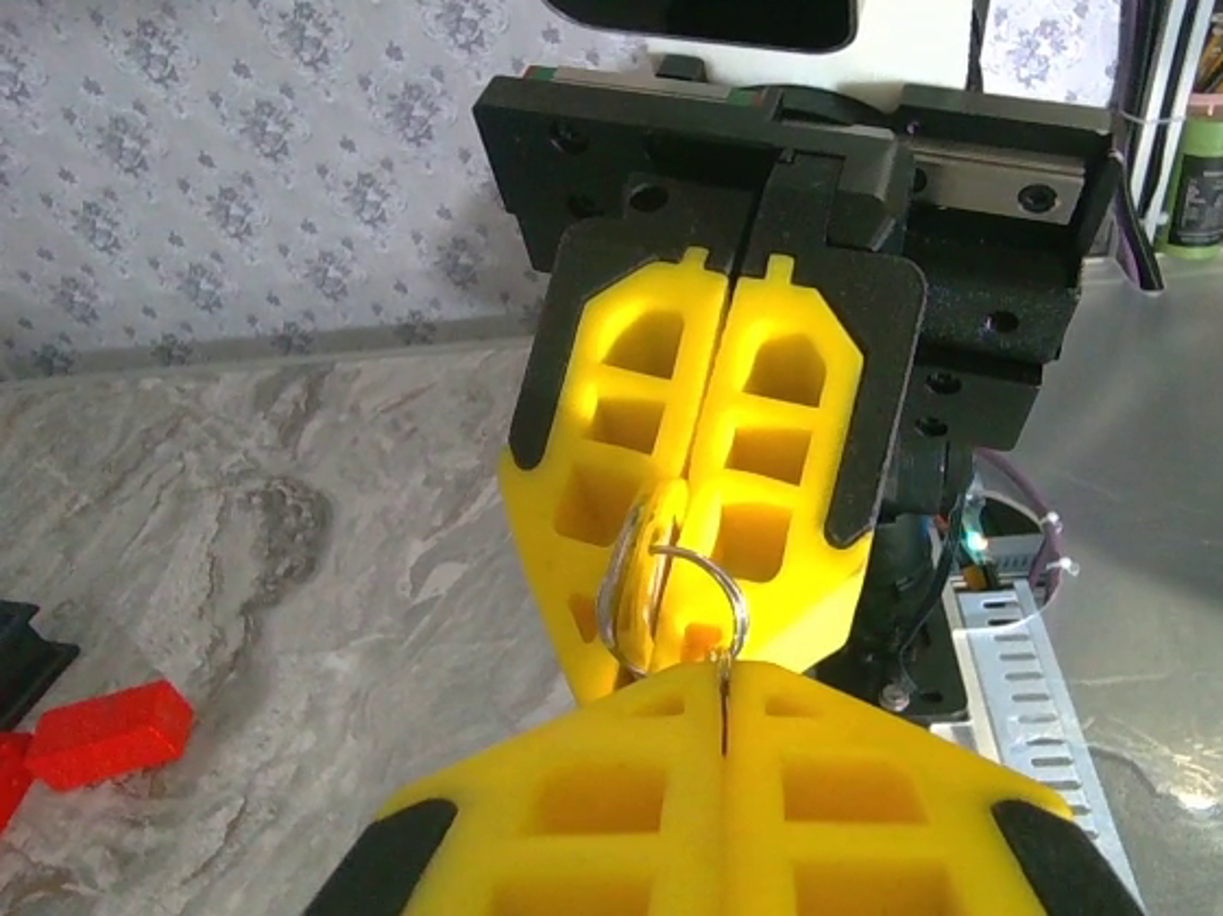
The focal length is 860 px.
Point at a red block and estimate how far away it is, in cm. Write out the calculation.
Position in the image: (123, 731)
Opposite edges: (98, 699), (119, 775)
Span in the image = √((119 − 98)² + (775 − 699)²) = 79 px
True span ≈ 3.9 cm
Distance from the camera = focal length × true span / span in the image = 860 × 3.9 / 79 = 42.5 cm
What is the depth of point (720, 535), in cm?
11.4
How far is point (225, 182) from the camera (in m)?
0.678
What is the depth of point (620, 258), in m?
0.123
